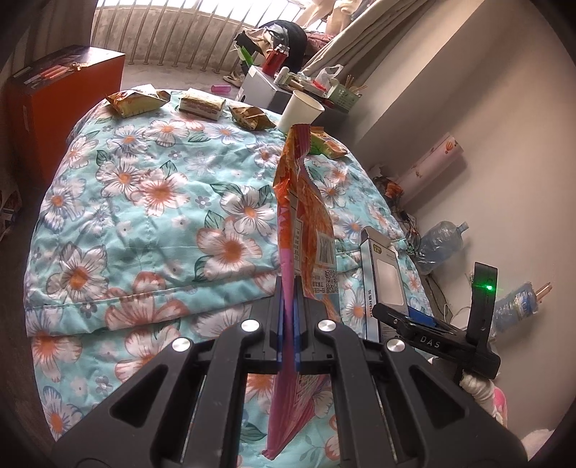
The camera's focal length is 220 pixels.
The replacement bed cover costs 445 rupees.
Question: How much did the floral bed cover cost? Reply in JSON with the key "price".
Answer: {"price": "can't tell from the photo"}

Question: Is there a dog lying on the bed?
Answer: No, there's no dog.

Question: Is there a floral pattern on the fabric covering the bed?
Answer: Yes, the fabric covering the bed has a floral pattern.

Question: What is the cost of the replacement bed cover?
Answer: The replacement bed cover costs 445 rupees.

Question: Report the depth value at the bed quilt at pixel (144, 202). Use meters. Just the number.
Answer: 0.189

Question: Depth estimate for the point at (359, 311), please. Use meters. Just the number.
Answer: 0.262

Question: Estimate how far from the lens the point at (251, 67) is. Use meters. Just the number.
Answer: 0.976

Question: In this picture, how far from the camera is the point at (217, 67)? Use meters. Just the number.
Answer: 1.673

